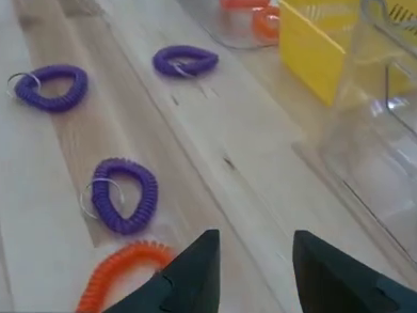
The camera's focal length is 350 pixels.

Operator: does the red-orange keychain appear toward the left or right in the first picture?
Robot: left
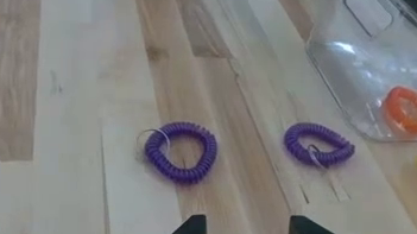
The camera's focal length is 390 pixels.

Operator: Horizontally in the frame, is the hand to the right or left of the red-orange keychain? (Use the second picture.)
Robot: left
